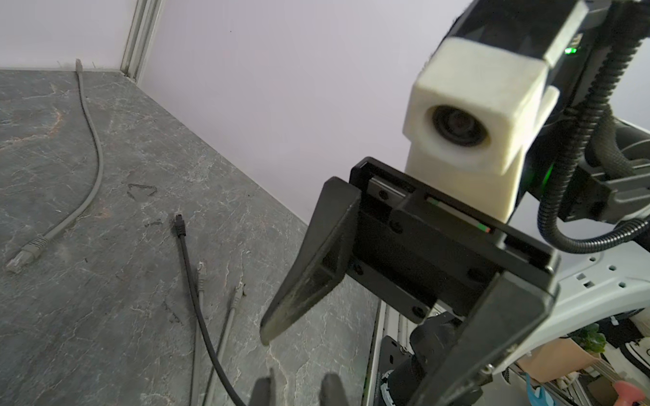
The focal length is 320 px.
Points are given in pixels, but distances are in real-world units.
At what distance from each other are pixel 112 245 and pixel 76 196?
8.5 centimetres

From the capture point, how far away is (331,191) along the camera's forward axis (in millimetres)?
169

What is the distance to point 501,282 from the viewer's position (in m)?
0.135

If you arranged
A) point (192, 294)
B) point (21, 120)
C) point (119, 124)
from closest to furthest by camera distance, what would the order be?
point (192, 294) < point (21, 120) < point (119, 124)

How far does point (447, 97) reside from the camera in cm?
10.8

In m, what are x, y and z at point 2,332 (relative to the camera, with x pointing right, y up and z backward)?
(-0.270, -0.102, -0.243)

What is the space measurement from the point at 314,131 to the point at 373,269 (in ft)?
1.786

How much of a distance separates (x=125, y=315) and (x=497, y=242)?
0.339 meters

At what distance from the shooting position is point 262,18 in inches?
25.85

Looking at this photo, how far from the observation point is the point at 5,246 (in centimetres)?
29.0

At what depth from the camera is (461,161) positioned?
0.416 feet

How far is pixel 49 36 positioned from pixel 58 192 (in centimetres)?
34.4

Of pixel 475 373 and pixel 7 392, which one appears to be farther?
pixel 7 392

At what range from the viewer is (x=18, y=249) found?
0.296m

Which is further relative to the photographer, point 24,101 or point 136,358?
point 24,101

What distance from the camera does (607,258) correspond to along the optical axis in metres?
0.387

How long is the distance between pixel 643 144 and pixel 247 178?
56.0 cm

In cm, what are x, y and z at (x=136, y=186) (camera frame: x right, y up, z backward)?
(-28.0, 2.2, -45.6)

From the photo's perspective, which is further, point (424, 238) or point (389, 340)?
point (389, 340)

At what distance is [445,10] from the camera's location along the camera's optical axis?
600 millimetres

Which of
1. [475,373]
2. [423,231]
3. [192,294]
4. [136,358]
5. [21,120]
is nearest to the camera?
[475,373]

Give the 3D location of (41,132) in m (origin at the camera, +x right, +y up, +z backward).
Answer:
(-0.399, 0.093, -0.421)

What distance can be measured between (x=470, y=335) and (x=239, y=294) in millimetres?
336
